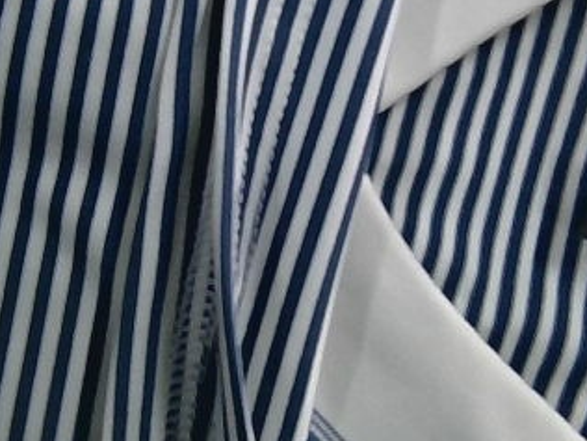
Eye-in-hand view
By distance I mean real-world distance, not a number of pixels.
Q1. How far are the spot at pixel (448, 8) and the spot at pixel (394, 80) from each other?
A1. 21 mm

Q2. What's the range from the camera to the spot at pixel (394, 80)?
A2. 187 mm

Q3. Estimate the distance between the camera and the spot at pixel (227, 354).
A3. 164 mm

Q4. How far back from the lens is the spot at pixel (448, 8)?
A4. 191 mm

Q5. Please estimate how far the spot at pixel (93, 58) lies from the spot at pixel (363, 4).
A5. 56 mm

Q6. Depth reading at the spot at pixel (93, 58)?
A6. 171 mm

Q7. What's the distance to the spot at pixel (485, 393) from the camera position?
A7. 183 mm

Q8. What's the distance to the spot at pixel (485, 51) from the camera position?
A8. 195 mm

